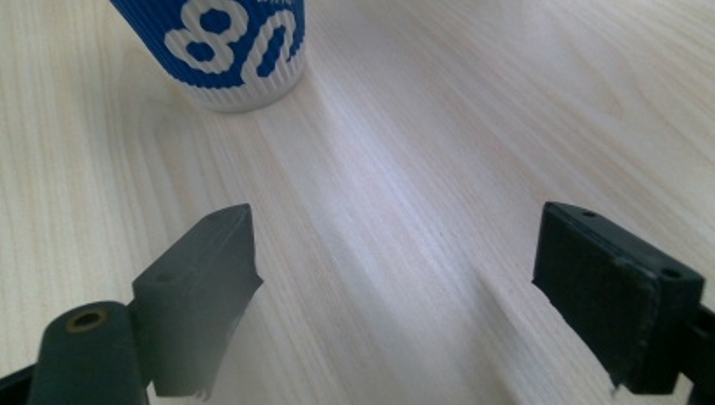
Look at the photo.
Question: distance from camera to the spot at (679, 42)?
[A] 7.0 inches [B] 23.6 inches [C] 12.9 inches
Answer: A

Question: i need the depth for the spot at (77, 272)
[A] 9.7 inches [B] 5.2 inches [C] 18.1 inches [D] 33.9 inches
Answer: B

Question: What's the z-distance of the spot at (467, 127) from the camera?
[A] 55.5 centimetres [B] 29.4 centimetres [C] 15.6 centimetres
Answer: C

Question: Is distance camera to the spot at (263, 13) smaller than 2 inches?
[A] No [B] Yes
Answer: A

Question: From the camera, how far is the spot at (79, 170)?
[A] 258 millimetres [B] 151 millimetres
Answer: B

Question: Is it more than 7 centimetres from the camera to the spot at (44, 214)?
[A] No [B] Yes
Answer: B

